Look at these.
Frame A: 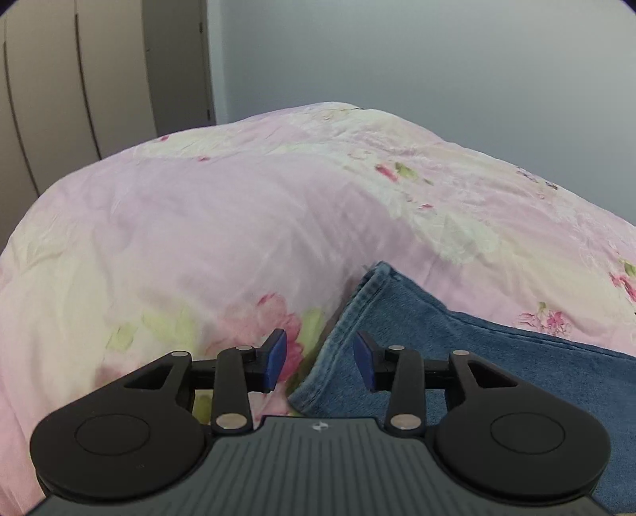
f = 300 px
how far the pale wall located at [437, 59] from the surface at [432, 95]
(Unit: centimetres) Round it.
About 22 cm

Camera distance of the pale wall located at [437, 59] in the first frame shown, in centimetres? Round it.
About 124 cm

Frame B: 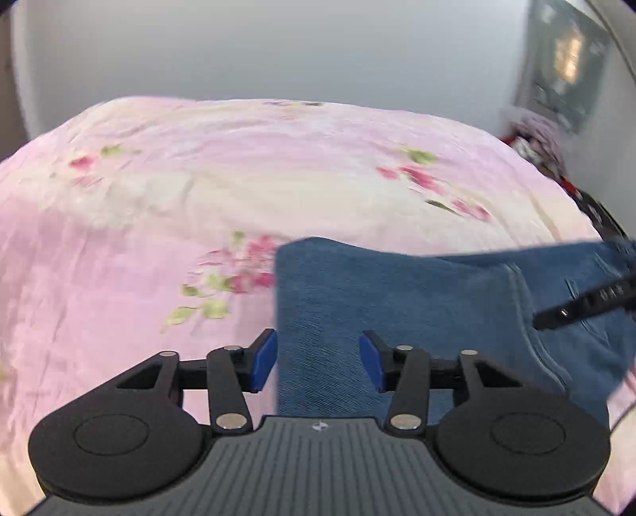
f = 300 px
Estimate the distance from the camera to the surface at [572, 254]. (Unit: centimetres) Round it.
About 37 cm

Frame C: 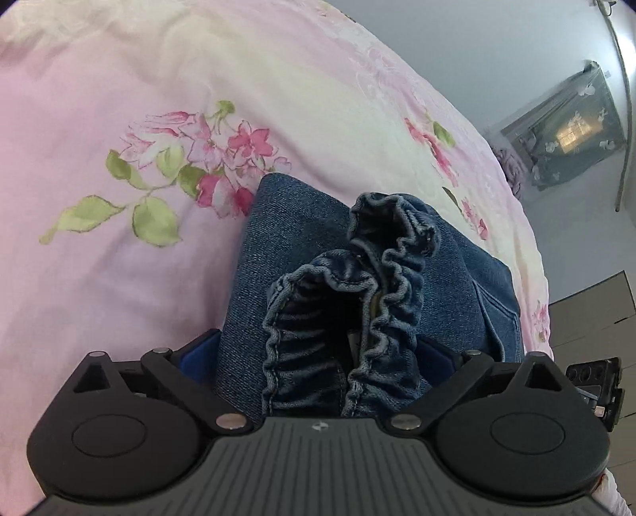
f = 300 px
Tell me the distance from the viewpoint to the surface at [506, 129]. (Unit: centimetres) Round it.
About 157 cm

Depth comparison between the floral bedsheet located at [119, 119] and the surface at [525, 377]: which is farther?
The floral bedsheet located at [119, 119]

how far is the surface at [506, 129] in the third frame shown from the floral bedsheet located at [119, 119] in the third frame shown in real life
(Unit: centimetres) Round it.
About 218 cm

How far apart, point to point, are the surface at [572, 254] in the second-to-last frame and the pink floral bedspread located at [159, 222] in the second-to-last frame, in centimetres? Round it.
About 64 cm

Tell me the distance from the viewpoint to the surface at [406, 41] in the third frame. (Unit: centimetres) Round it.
About 117 cm

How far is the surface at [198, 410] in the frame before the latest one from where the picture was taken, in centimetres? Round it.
About 19 cm

